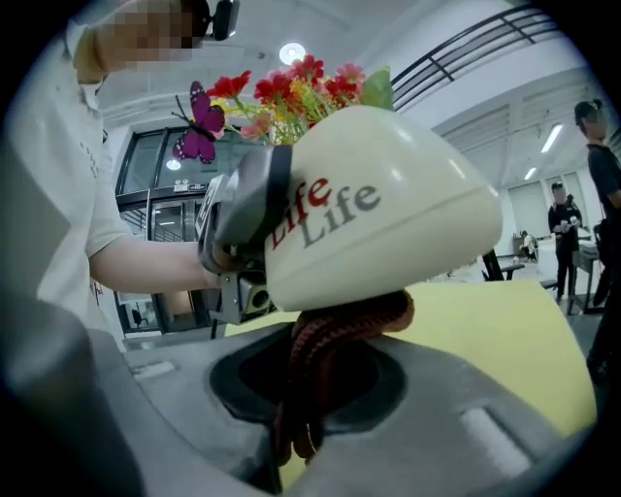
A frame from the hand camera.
[request] What's the camera depth reading for point (416, 314)? In mm, please. Reply in plain English.
[reply] That's 438 millimetres.
[request] Give me the range from the camera to point (420, 301). In mm, please. Reply in plain English.
[reply] It's 532 millimetres away.
[request] Please compute the straight-line distance between point (180, 185) and point (416, 314). In mm, please. Reply in plain English.
[reply] I'd say 3653 millimetres.
[request] Which is closer to where the photo was taken from, point (431, 338) or point (180, 185)? Reply in plain English.
[reply] Looks like point (431, 338).
